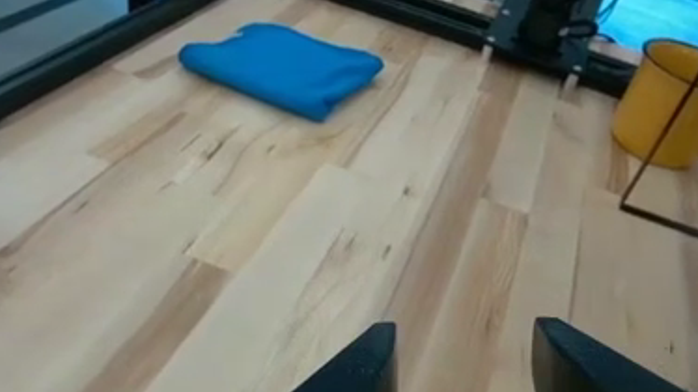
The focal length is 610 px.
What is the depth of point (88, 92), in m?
0.503
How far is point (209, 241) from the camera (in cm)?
40.9
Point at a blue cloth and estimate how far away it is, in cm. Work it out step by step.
Location: (299, 73)
Edge pixels: (202, 43), (355, 90)
Span in the image = √((355 − 202)² + (90 − 43)²) = 160 px
Actual span ≈ 15.2 cm
Depth = focal length × actual span / span in the image = 610 × 15.2 / 160 = 58.0 cm
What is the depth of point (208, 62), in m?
0.553
